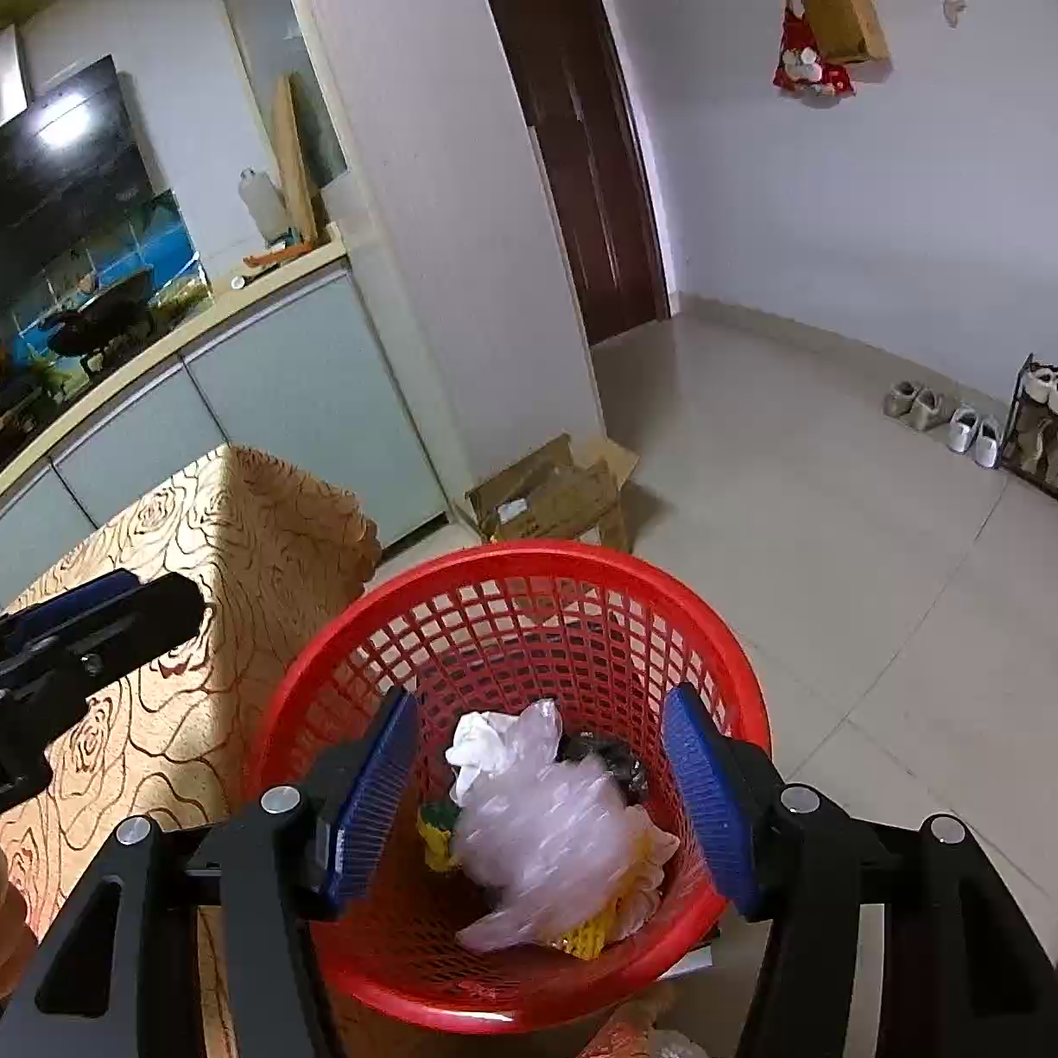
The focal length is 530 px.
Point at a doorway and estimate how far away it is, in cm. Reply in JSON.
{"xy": [596, 224], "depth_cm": 174.2}
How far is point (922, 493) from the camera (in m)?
1.073
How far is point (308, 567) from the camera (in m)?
0.520
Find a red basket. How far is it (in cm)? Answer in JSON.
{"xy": [591, 629], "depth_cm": 25.9}
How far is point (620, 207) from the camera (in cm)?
174.3
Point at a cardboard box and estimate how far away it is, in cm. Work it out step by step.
Pixel: (557, 493)
Endpoints: (480, 484), (619, 494)
Span in pixels = √((619 − 480)² + (494 − 484)²) = 139 px
Real span ≈ 27.3 cm
Distance from the camera = focal length × real span / span in pixels = 530 × 27.3 / 139 = 104.1 cm
